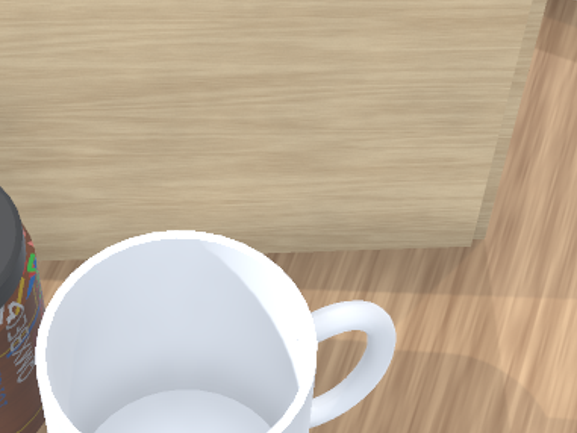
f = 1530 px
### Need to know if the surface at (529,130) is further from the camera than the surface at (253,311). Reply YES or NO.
YES

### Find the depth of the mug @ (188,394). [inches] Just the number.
23.1

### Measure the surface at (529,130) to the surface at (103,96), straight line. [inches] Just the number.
8.5

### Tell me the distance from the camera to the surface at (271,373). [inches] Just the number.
21.5

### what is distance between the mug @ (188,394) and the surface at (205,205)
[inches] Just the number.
2.9

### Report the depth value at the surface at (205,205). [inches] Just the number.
23.5

